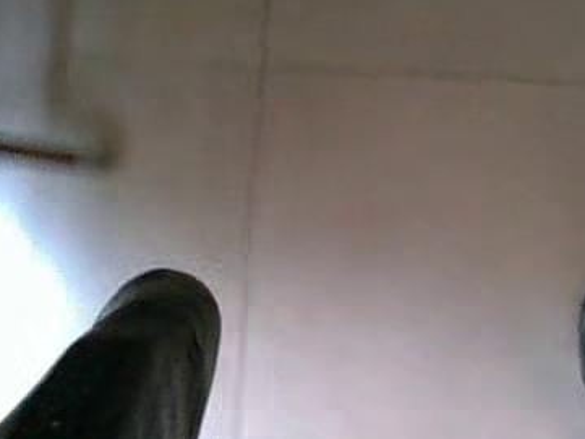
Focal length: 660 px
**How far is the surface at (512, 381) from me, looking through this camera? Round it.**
24 inches.

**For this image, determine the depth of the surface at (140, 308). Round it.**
4 inches.

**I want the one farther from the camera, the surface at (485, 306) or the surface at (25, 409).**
The surface at (485, 306).

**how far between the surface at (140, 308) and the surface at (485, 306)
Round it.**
23 inches.

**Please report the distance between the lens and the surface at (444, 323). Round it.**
25 inches.

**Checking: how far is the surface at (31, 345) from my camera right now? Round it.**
30 inches.

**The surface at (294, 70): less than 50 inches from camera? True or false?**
True.

